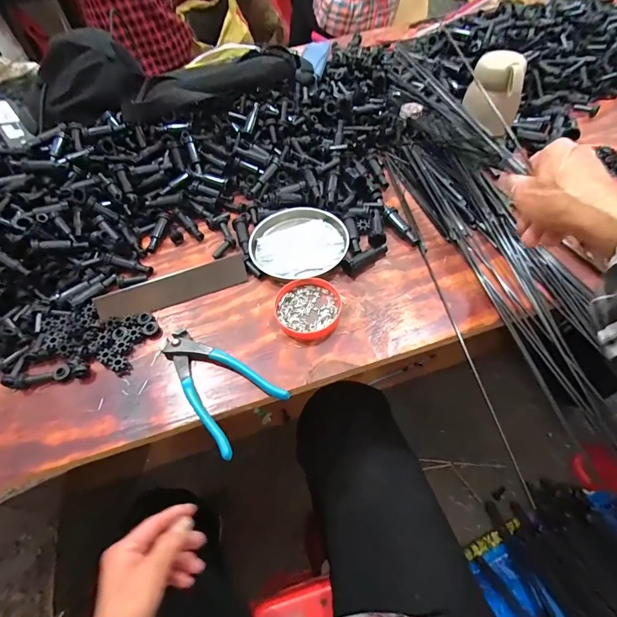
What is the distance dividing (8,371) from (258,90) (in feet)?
1.98

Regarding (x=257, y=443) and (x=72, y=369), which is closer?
(x=72, y=369)

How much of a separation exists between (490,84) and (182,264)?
0.51 meters

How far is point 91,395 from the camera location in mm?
411

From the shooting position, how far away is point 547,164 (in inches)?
12.30

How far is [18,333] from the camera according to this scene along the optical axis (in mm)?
443

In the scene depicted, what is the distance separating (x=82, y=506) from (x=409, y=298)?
1123mm

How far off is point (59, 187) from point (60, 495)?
2.908 feet

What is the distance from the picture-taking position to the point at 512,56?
1.643 feet

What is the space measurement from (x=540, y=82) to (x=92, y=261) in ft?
2.73

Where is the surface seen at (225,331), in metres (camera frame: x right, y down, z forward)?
(-0.100, 0.028, 0.438)

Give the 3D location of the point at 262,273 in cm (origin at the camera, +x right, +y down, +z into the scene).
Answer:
(-6.2, -4.7, 48.7)

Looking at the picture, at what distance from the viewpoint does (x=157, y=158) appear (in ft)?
2.04

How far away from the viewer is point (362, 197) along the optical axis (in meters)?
0.54

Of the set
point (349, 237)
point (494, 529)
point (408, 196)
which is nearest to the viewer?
point (349, 237)

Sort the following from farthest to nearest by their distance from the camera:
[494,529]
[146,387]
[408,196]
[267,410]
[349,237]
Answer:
[267,410]
[494,529]
[408,196]
[349,237]
[146,387]

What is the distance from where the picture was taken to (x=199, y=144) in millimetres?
622

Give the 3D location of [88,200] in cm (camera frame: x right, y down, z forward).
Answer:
(-32.3, -15.8, 53.1)

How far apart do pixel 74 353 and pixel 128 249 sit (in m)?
0.17

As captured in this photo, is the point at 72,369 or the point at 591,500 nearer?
the point at 72,369

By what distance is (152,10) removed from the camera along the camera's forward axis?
1.42 metres

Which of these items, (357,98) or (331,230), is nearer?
(331,230)

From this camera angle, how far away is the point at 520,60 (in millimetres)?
493
